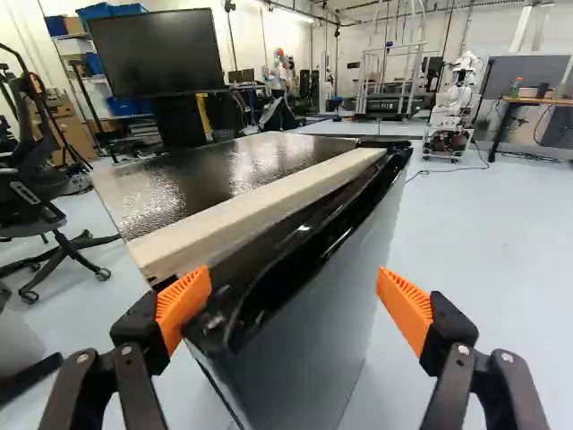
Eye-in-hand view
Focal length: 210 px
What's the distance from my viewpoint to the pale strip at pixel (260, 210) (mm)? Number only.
231
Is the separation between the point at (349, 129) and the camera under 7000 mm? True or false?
True.
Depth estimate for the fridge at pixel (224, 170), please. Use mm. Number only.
352
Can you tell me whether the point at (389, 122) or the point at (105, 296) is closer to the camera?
point at (105, 296)
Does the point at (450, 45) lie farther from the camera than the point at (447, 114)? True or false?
True.
